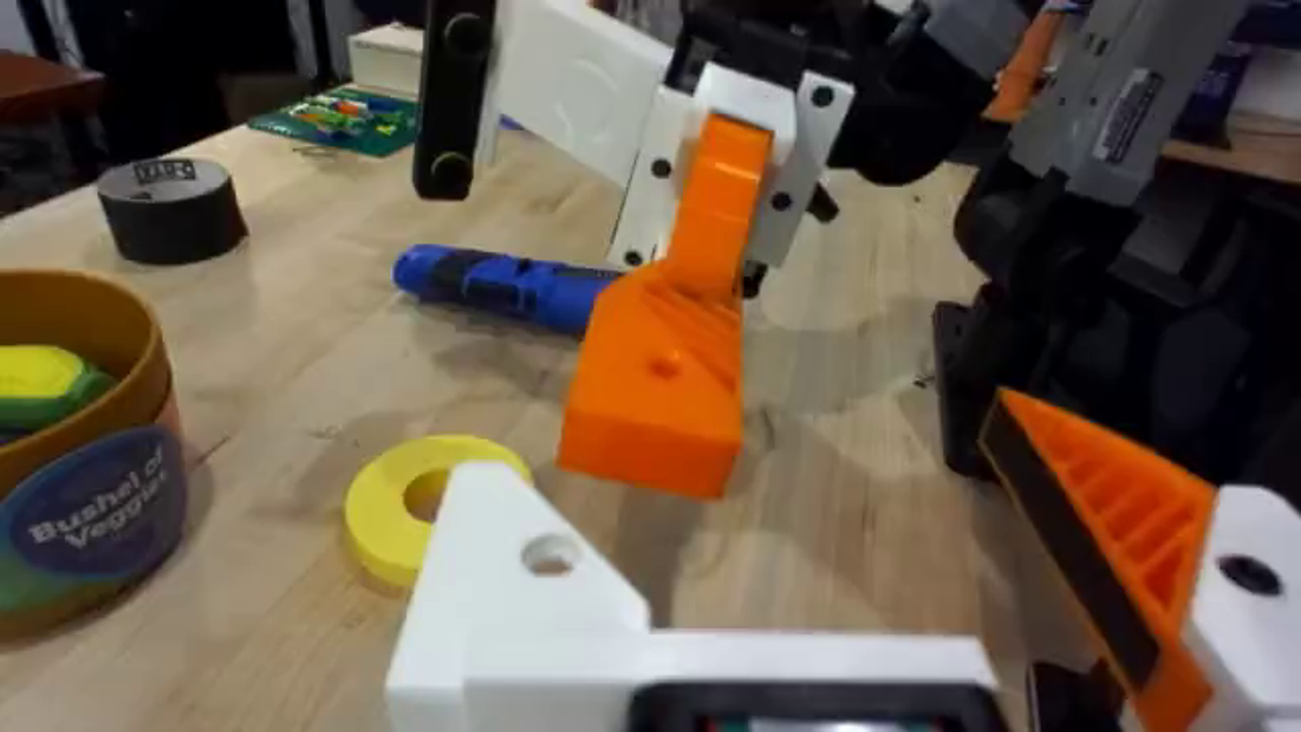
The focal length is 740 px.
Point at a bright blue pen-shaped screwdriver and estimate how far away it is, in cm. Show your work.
Location: (499, 281)
Opposite edges: (499, 316), (508, 255)
Span in pixels = √((508 - 499)² + (316 - 255)²) = 62 px
True span ≈ 4.1 cm
Distance = focal length × true span / span in pixels = 740 × 4.1 / 62 = 48.9 cm
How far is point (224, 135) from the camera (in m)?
0.745
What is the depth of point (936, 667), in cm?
9.7
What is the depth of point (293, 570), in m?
0.333
